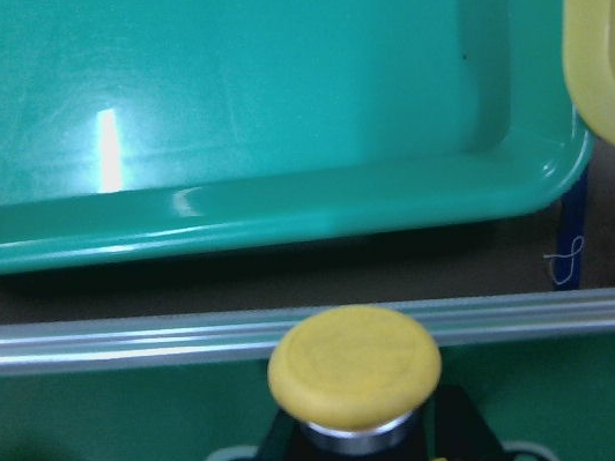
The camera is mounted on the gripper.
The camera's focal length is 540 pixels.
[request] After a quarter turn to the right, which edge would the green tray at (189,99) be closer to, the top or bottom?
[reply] top
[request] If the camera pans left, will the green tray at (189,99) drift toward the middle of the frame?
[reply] yes
